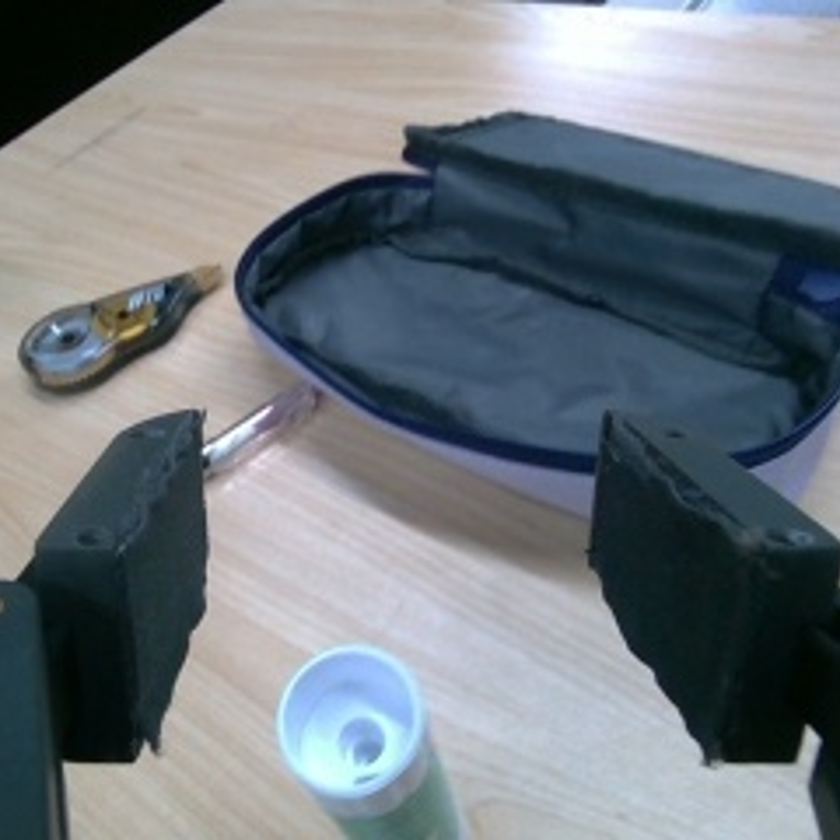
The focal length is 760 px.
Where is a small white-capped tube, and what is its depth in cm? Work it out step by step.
Location: (351, 712)
Opposite edges: (298, 776), (428, 733)
Size in the image = √((428 − 298)² + (776 − 733)²) = 137 px
True size ≈ 2.3 cm
Distance = focal length × true size / size in the image = 760 × 2.3 / 137 = 12.8 cm
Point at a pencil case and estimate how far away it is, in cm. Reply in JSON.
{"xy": [568, 274], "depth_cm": 31.2}
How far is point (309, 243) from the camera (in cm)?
34.2
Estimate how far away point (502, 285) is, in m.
0.324
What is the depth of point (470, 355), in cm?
29.7
